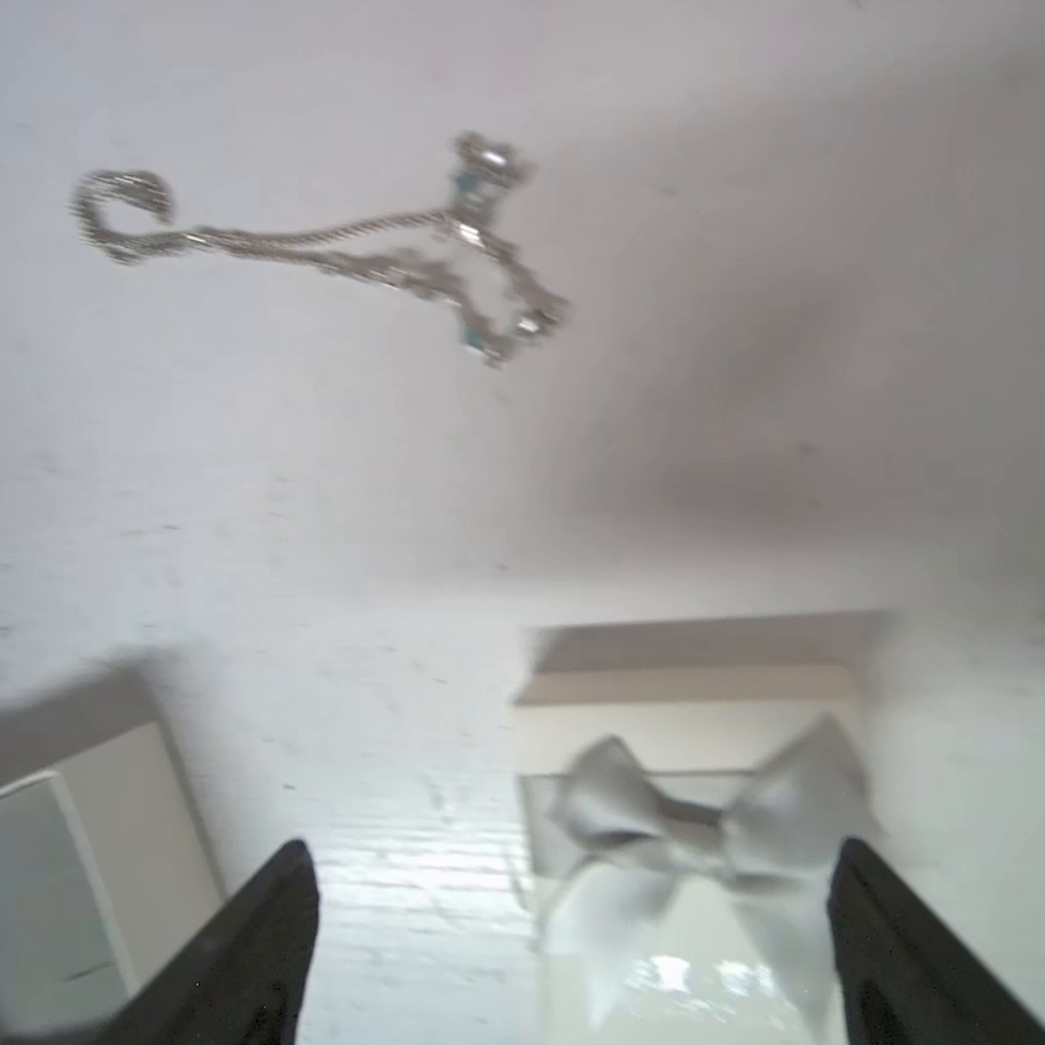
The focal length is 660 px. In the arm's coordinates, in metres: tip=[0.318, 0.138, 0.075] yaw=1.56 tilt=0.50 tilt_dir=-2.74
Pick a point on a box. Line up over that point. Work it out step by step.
Box: pixel (34, 903)
Where the gripper would land: (624, 754)
Gap right in the picture ~ -0.158 m
Gap up in the picture ~ -0.052 m
Picture right, in the arm's axes = (cos(yaw), sin(yaw)) = (cos(1.56), sin(1.56)) = (0.011, 1.000)
Picture up, in the arm's axes = (-sin(yaw), cos(yaw)) = (-1.000, 0.011)
Move = gap right * picture right + gap up * picture up = -0.158 * (0.011, 1.000) + (-0.052) * (-1.000, 0.011) = (0.050, -0.159) m
New position = tip + move = (0.318, 0.138) + (0.050, -0.159) = (0.368, -0.021) m
Length of the move = sqrt(0.050**2 + (-0.159)**2) = 0.167 m
Lined up to begin with (within 0.02 m)? 0.167 >= 0.02, so no
